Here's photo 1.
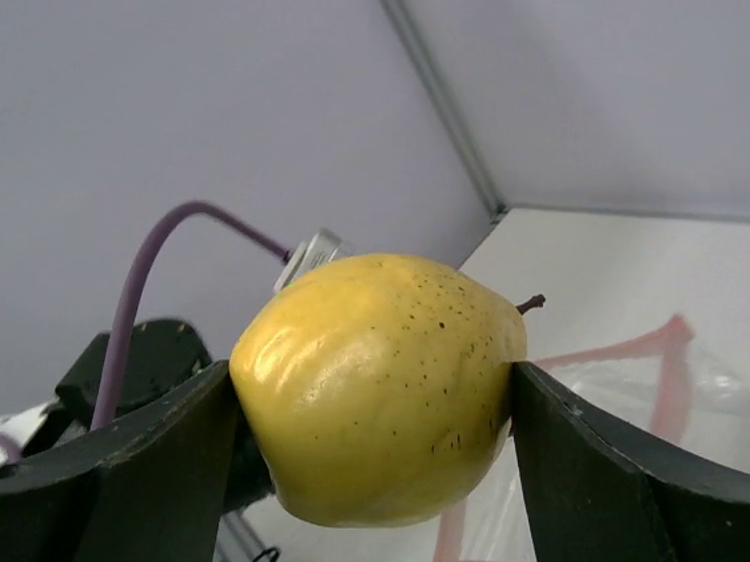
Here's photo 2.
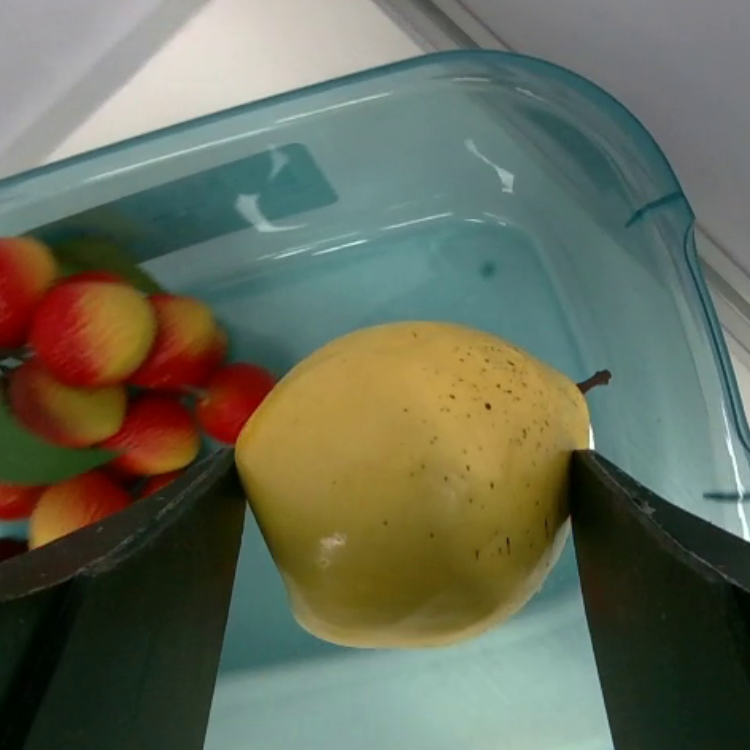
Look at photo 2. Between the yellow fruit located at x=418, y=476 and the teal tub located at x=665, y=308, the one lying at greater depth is the teal tub.
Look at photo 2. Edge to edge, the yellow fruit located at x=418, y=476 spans 77 mm.
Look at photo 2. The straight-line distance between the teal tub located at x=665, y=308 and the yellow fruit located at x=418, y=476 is 136 mm.
